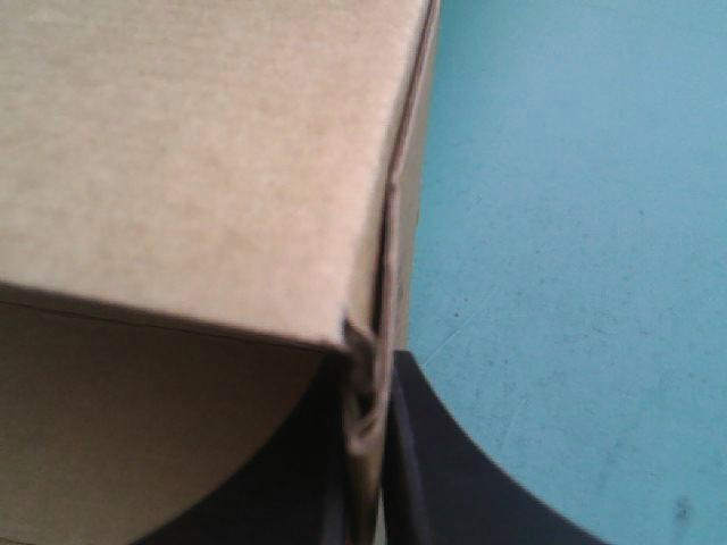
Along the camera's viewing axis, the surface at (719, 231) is 29cm out.
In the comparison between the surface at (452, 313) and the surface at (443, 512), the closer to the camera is the surface at (443, 512).
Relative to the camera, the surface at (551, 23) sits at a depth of 37cm.
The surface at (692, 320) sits 27cm from the camera.
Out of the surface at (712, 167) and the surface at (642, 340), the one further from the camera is the surface at (712, 167).
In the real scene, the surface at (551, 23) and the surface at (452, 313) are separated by 22cm, point to point.
